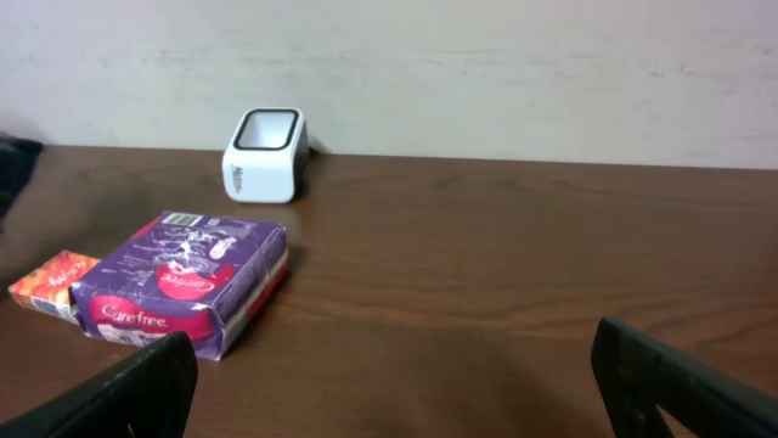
Q1. Which horizontal direction in the image must a gripper holding the purple pack go to deliver it to the orange packet located at (39,291), right or left?
A) right B) left
A1. B

Q2. From the camera's perspective, is 'to the left of the purple pack' a wrong description of where the orange packet located at (39,291) is?
A) no B) yes
A2. A

Q3. Suppose a grasp at the current spot misses the barcode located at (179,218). Seen from the camera, which side of the empty grasp is the barcode on, left or right?
A) left B) right
A3. A

